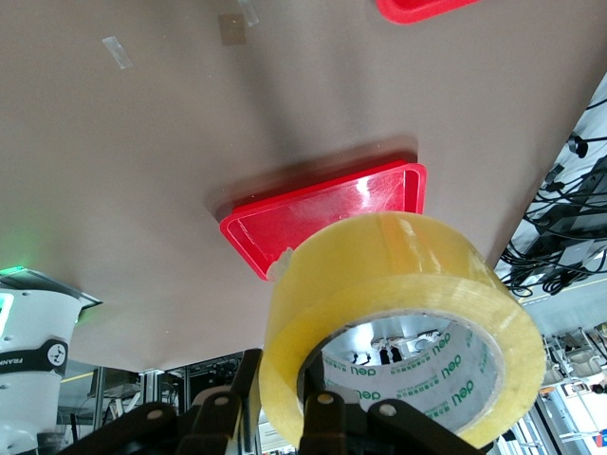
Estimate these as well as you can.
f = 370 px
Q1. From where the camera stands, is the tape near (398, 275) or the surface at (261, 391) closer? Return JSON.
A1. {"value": "tape near (398, 275)"}

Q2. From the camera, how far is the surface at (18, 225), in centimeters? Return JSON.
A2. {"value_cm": 52.4}

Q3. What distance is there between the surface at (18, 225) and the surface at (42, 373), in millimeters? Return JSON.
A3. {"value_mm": 263}

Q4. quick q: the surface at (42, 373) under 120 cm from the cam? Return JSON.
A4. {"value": true}

